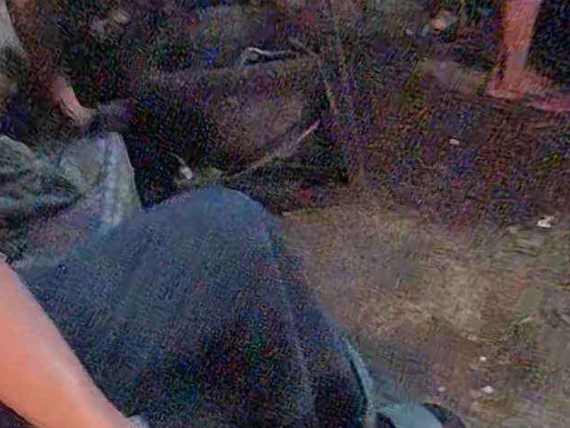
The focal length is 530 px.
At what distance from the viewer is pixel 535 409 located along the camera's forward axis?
87.4cm

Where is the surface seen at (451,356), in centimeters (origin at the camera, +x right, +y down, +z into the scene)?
(29.3, 25.8, 96.4)

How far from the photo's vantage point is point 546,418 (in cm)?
85.7

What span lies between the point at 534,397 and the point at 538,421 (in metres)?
0.05

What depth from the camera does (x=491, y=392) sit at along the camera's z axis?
2.949ft

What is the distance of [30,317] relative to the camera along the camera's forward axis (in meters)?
0.33

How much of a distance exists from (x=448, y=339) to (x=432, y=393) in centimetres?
14.3

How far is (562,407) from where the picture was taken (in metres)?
0.88

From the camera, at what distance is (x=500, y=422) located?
0.85 meters

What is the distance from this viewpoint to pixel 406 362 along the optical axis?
3.136ft

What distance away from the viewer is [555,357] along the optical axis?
3.143 feet

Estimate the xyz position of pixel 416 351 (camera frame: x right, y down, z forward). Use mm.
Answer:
(235, 252, 973)

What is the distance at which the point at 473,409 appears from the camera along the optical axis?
86.0 centimetres

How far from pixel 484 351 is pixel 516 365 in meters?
0.06

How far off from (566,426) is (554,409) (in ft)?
0.10

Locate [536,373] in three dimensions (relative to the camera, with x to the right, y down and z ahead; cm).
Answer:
(42.2, 27.4, 93.3)
